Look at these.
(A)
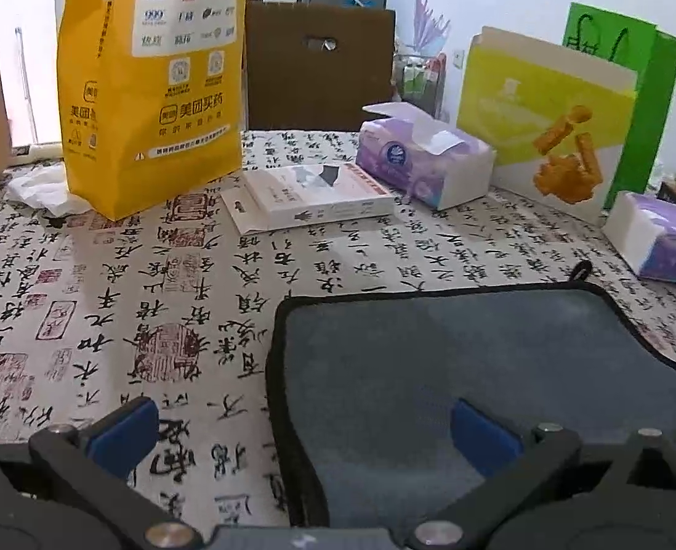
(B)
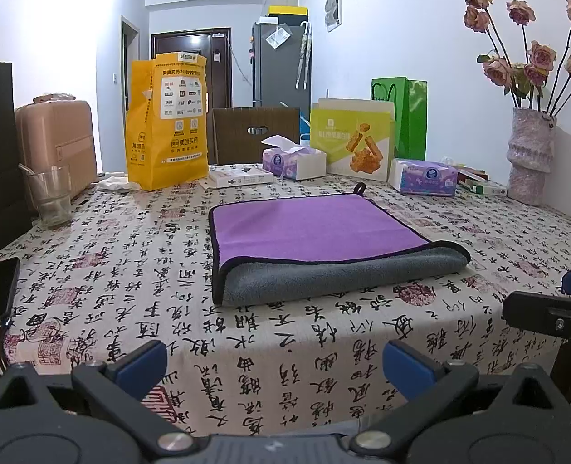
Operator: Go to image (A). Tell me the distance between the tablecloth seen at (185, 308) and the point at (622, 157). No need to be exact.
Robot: 58 cm
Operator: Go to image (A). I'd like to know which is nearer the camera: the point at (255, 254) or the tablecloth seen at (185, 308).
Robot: The tablecloth seen at (185, 308)
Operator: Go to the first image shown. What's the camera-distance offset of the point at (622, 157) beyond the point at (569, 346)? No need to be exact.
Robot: 22 cm
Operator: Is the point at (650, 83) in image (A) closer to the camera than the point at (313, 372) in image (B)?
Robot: Nope
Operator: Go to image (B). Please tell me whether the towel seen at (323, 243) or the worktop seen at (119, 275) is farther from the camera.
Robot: The towel
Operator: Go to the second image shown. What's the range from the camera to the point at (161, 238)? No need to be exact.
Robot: 46 cm
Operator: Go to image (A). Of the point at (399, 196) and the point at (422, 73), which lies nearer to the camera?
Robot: The point at (399, 196)
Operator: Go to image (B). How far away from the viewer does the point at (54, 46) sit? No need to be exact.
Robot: 220 cm
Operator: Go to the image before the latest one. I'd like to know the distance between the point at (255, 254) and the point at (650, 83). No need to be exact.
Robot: 55 cm
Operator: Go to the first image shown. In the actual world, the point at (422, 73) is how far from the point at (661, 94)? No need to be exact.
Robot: 156 cm
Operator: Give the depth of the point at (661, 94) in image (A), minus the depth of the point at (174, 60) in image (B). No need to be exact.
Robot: -16 cm
